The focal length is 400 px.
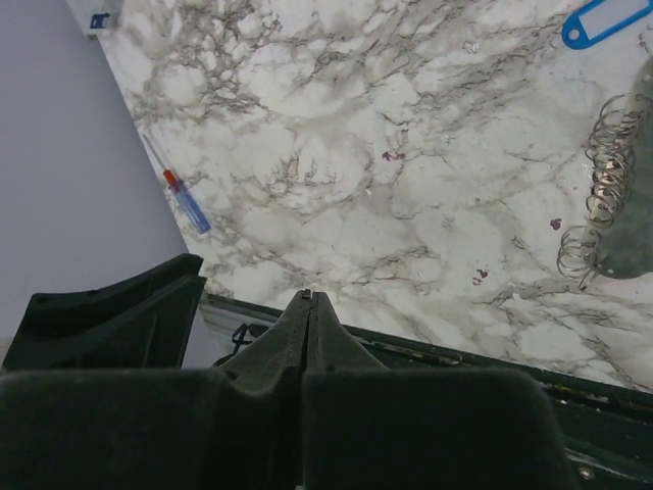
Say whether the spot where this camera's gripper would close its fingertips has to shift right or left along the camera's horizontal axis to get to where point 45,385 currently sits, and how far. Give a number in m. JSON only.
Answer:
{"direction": "left", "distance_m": 0.018}

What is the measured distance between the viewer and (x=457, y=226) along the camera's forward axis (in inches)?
13.77

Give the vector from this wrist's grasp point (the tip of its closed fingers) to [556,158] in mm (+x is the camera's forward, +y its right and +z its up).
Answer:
(125, 163, 81)

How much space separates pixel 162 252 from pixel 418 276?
0.574 metres

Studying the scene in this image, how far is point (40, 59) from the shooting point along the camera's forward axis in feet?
2.133

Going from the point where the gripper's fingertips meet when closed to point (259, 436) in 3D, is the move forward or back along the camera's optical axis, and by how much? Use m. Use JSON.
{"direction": "back", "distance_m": 0.098}

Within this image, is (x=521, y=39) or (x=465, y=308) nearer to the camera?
(x=521, y=39)

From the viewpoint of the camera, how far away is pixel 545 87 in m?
0.260

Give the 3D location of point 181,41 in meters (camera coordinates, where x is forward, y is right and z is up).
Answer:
(0.503, -0.189, 0.262)

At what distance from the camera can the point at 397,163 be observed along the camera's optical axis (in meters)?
0.364

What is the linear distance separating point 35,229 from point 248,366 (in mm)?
739

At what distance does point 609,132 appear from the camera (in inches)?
9.73

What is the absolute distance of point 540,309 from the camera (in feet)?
1.084

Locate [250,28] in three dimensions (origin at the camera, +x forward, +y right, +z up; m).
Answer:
(0.413, -0.083, 0.229)

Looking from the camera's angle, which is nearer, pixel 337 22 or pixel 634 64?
pixel 634 64

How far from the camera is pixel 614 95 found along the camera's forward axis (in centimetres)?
23.8

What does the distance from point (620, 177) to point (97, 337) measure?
0.351 m

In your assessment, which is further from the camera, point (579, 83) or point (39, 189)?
point (39, 189)

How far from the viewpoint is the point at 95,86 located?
70.6cm

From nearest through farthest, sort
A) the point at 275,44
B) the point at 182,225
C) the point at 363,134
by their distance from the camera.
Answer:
the point at 363,134
the point at 275,44
the point at 182,225

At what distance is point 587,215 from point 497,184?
0.215ft

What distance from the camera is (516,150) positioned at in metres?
0.289

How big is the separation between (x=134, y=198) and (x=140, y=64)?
25.7 cm

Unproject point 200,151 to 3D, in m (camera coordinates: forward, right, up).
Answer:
(0.585, -0.189, 0.141)

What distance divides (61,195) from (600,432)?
2.643 feet

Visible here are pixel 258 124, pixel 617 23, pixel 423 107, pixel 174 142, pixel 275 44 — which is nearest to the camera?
pixel 617 23

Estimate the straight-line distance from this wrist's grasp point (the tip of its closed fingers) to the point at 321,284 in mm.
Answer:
376
